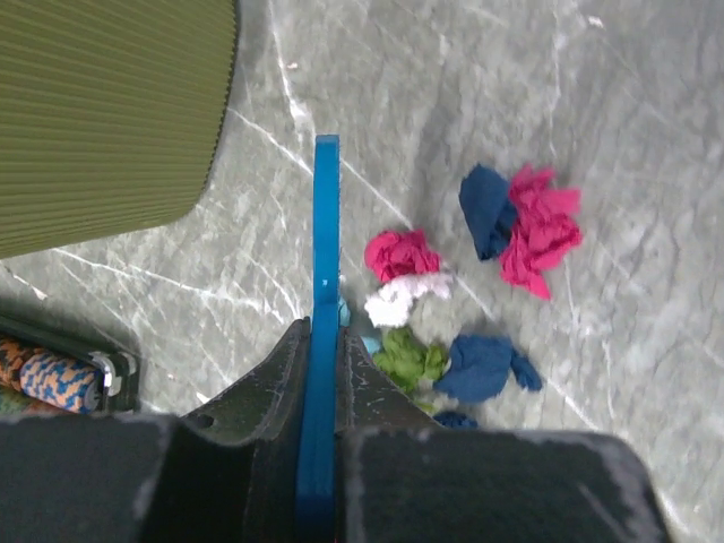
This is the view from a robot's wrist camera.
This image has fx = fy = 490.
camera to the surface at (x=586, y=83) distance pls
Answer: Close to 27.9 centimetres.
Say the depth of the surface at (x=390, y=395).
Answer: Maybe 8.9 centimetres.
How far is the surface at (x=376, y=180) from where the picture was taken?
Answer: 32.2 centimetres.
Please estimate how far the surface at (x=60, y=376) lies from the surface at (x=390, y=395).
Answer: Somewhere around 37.7 centimetres.
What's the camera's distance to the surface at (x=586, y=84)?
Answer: Around 27.9 centimetres.
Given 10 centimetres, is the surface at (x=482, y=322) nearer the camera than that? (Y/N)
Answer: N
